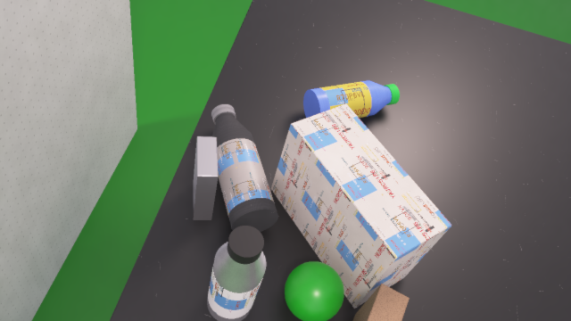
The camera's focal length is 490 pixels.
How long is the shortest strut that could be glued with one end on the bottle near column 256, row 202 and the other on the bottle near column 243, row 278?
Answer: 2 inches.
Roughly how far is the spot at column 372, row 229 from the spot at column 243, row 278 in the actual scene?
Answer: 5 inches.
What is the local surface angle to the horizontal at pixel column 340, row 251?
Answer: 90°.
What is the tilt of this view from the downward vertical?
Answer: 39°.
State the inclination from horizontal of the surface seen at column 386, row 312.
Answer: 0°.
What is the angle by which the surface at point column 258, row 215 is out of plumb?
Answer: 0°.
